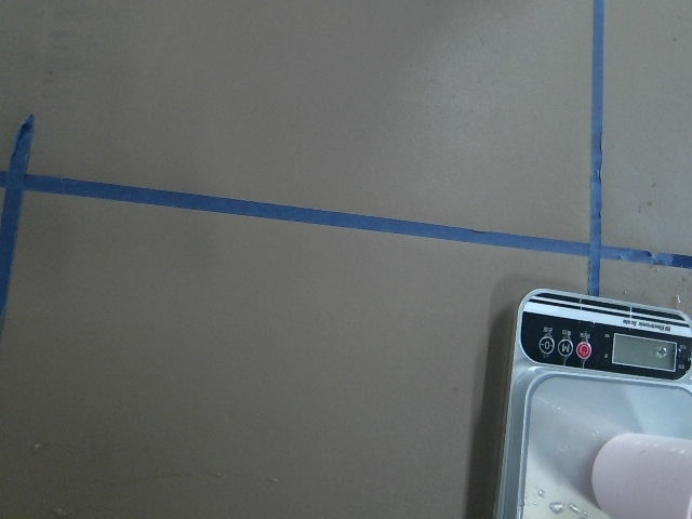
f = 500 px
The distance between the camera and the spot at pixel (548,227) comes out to thirty-eight centimetres.
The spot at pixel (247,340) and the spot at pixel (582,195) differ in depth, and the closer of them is the spot at pixel (247,340).
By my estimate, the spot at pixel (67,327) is thirty centimetres from the camera.
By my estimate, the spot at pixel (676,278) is forty centimetres from the camera.
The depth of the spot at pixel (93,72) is thirty-two centimetres.
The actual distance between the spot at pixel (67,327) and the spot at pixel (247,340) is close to eleven centimetres.
